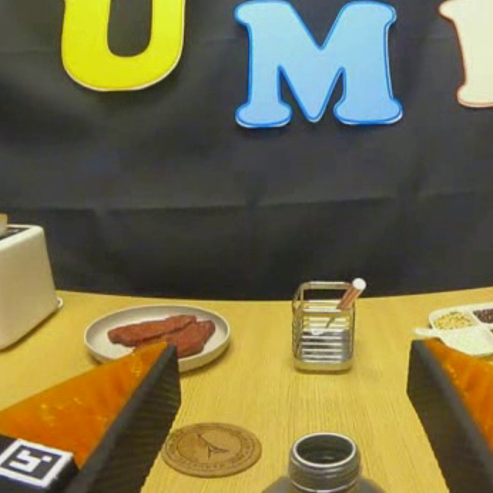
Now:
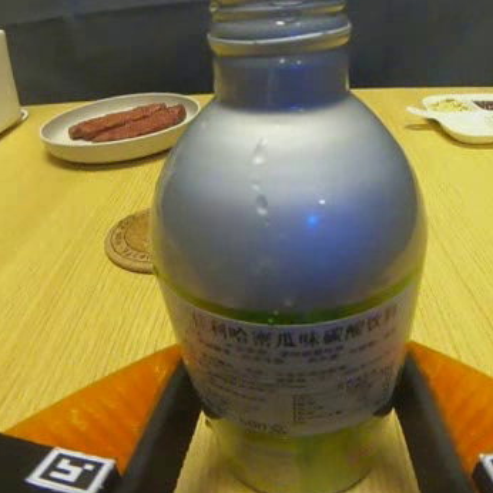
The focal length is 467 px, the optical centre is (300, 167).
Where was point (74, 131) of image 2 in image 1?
[113, 336]
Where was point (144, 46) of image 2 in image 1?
[173, 242]
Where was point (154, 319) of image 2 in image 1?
out of view
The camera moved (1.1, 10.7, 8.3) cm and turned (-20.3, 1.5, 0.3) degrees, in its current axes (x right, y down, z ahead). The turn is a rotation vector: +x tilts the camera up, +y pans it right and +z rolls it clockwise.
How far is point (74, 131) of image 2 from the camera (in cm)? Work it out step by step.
Same point in image 1: (113, 336)
Lens distortion: too large to triangulate
Depth ~ 53.0 cm
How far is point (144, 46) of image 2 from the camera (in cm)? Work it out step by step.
Same point in image 1: (173, 242)
Lens distortion: too large to triangulate
Depth ~ 78.9 cm
